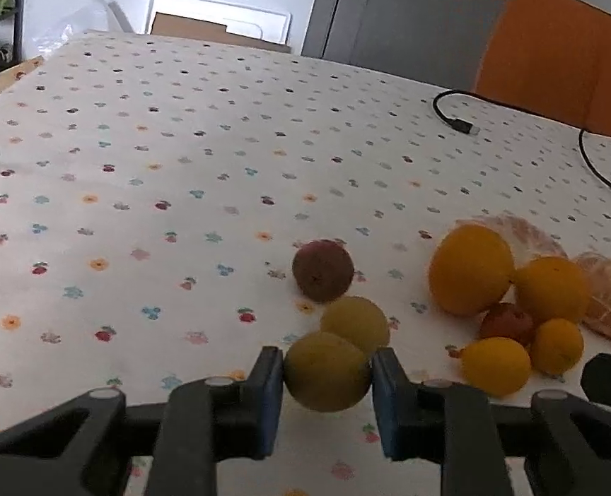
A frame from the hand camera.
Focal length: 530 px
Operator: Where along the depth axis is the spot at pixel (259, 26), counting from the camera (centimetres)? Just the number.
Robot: 157.8
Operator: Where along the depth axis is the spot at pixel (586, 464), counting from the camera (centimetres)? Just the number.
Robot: 6.5
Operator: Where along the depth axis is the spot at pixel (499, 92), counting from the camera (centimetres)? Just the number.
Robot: 66.0
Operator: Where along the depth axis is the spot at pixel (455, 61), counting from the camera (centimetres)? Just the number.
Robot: 166.6
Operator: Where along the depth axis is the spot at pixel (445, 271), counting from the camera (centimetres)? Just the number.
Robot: 22.3
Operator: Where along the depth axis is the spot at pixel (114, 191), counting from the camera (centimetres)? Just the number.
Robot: 25.4
